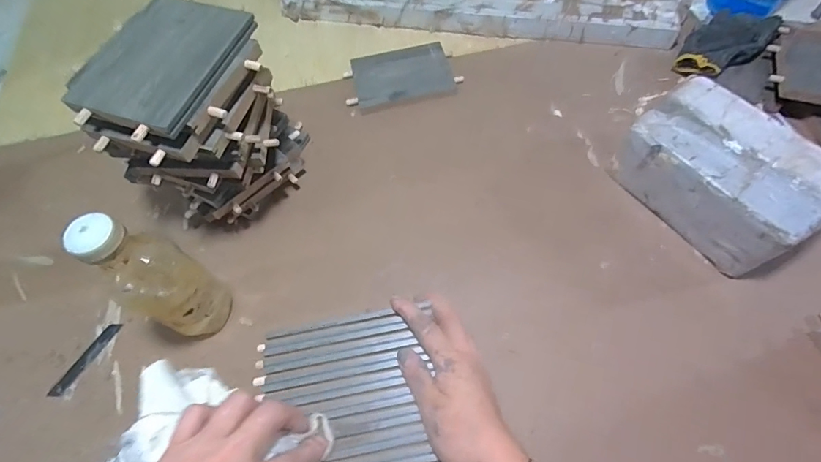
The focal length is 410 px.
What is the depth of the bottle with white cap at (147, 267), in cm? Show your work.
Opposite edges: (62, 234), (230, 313)
True size: about 18.8 cm
Size in the image = sqrt((230 - 62)^2 + (313 - 234)^2) = 186 px
Distance from the camera = focal length * true size / size in the image = 410 * 18.8 / 186 = 41.4 cm
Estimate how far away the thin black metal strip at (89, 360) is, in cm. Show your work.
Opposite edges: (118, 323), (52, 397)
True size: about 11.9 cm
Size in the image = sqrt((118 - 52)^2 + (397 - 323)^2) = 99 px
Distance from the camera = focal length * true size / size in the image = 410 * 11.9 / 99 = 49.3 cm
